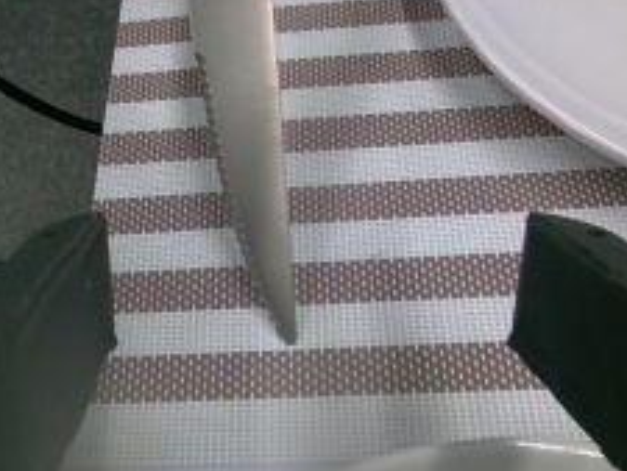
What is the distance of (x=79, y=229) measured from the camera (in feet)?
0.29

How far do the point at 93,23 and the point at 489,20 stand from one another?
3.600 ft

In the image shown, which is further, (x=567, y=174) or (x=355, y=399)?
(x=567, y=174)

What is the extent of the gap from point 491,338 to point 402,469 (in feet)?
0.15

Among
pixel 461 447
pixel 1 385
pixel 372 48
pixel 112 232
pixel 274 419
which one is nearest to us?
pixel 1 385

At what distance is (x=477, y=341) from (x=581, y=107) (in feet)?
0.21

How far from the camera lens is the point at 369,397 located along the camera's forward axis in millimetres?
144

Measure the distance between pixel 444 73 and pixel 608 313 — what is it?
11.6 cm

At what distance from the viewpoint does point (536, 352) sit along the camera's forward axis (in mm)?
98

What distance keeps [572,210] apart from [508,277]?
2.6 cm

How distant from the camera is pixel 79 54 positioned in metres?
1.07

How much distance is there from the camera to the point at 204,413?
0.472 ft

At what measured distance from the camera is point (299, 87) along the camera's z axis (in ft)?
0.60

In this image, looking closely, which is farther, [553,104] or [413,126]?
[413,126]

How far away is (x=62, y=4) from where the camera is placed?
1126 millimetres

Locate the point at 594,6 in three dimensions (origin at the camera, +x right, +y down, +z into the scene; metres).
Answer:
(0.084, -0.069, 0.186)

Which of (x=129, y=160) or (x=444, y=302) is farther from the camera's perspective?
(x=129, y=160)

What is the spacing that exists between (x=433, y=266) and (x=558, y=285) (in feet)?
0.22

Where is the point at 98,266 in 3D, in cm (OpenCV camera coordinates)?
(-3.3, 0.5, 9.0)

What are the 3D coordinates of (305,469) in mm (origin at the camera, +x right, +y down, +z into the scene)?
(-2, 52, 138)

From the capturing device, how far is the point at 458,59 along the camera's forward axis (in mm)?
184

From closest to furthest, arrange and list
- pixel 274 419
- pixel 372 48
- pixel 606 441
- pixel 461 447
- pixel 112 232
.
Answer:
pixel 606 441 → pixel 461 447 → pixel 274 419 → pixel 112 232 → pixel 372 48

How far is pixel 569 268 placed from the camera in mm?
89
